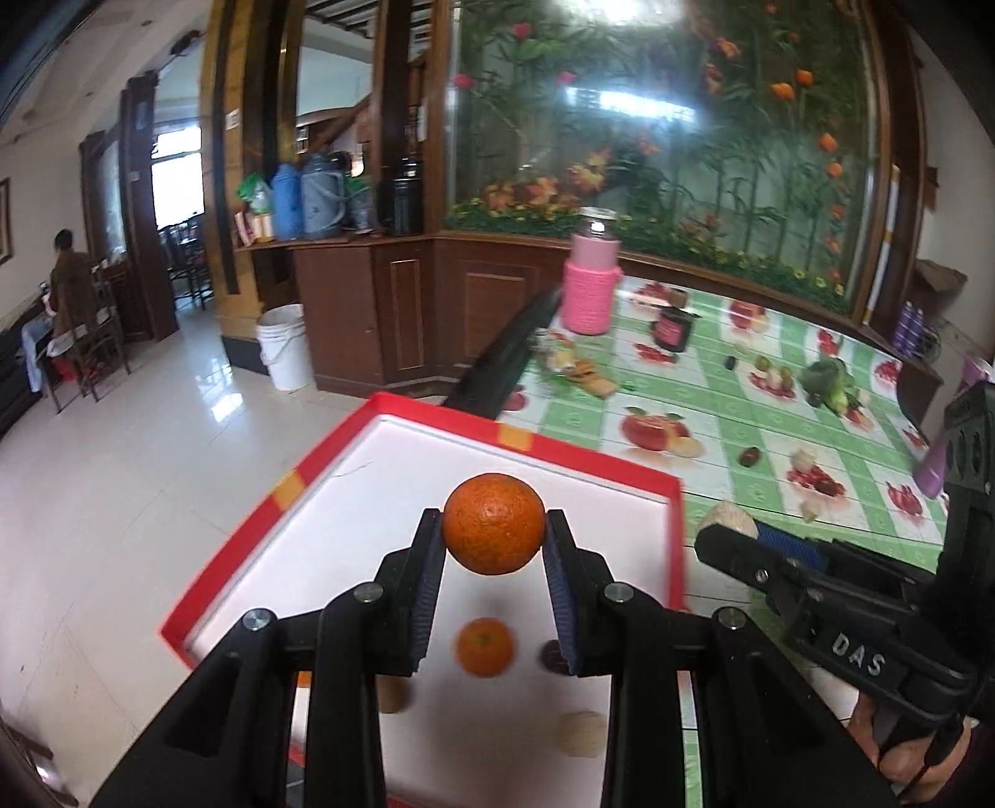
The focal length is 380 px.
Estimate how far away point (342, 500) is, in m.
0.254
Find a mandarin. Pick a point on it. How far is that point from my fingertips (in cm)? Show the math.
Where the fingertips would meet: pixel (493, 520), depth ~ 13.1 cm
Mandarin: pixel (493, 524), depth ~ 10.4 cm
Forward = object depth - fingertip depth = 10.4 - 13.1 = -2.7 cm
Right of the fingertips ~ 0.0 cm
Down from the fingertips ~ -0.6 cm
Total distance = sqrt(forward**2 + right**2 + down**2) = sqrt((-2.7)**2 + 0.0**2 + (-0.6)**2) = 2.8 cm
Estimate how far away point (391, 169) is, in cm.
126.1
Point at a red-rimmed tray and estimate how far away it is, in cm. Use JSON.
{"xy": [622, 463], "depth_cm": 27.6}
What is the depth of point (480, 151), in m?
1.184
